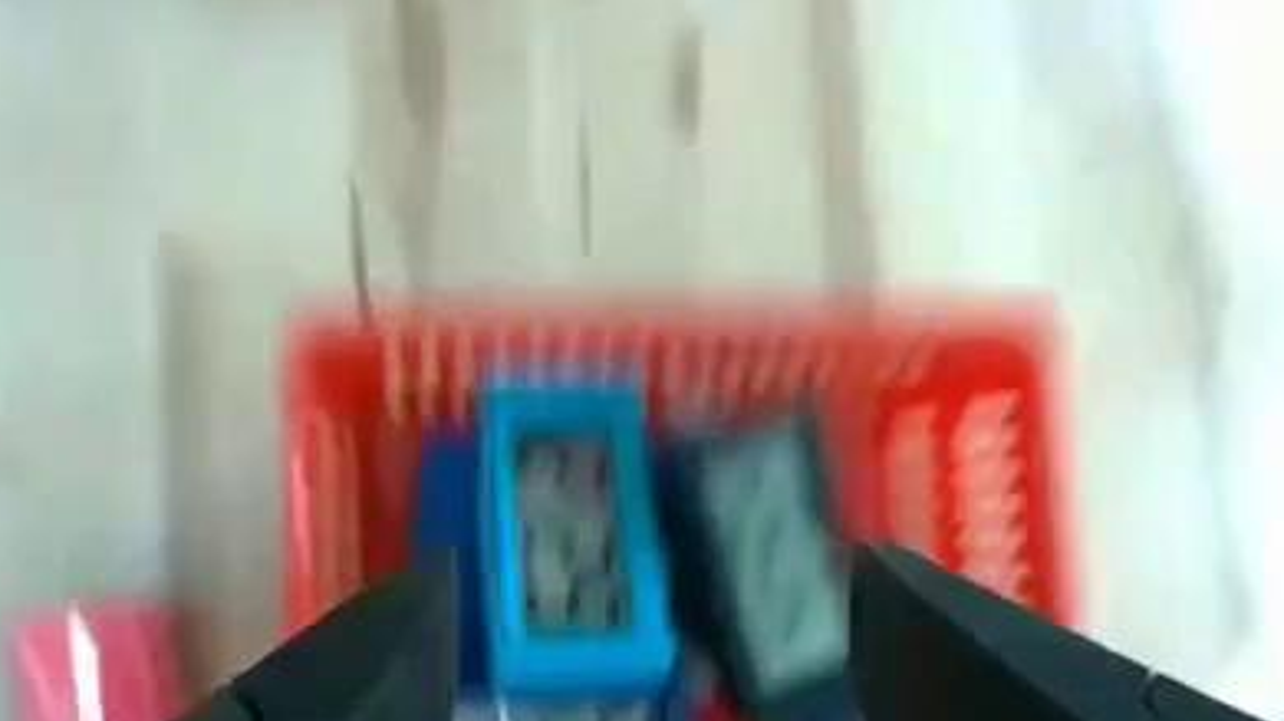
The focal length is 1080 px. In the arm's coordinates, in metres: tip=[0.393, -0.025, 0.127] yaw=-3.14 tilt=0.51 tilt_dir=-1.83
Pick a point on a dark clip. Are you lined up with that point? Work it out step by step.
Dark clip: pixel (772, 610)
Spot straight below the gripper: (555, 582)
Gap right in the image: about 0.042 m
Gap up in the image: about -0.005 m
Image right, in the arm's axes = (cos(yaw), sin(yaw)) = (cos(-3.14), sin(-3.14)) = (-1.000, -0.002)
Image up, in the arm's axes = (-sin(yaw), cos(yaw)) = (0.002, -1.000)
Move = gap right * image right + gap up * image up = 0.042 * (-1.000, -0.002) + (-0.005) * (0.002, -1.000) = (-0.042, 0.005) m
New position = tip + move = (0.393, -0.025) + (-0.042, 0.005) = (0.351, -0.020) m
Distance to move = sqrt((-0.042)^2 + 0.005^2) = 0.042 m
Lined up (within 0.02 m)? 0.042 >= 0.02, so no
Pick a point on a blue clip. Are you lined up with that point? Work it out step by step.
Blue clip: pixel (577, 567)
Spot straight below the gripper: (555, 582)
Gap right in the image: about 0.004 m
Gap up in the image: about 0.003 m
Image right, in the arm's axes = (cos(yaw), sin(yaw)) = (cos(-3.14), sin(-3.14)) = (-1.000, -0.002)
Image up, in the arm's axes = (-sin(yaw), cos(yaw)) = (0.002, -1.000)
Move = gap right * image right + gap up * image up = 0.004 * (-1.000, -0.002) + 0.003 * (0.002, -1.000) = (-0.004, -0.003) m
New position = tip + move = (0.393, -0.025) + (-0.004, -0.003) = (0.389, -0.028) m
Distance to move = sqrt((-0.004)^2 + (-0.003)^2) = 0.005 m
Lined up (within 0.02 m)? 0.005 < 0.02, so yes
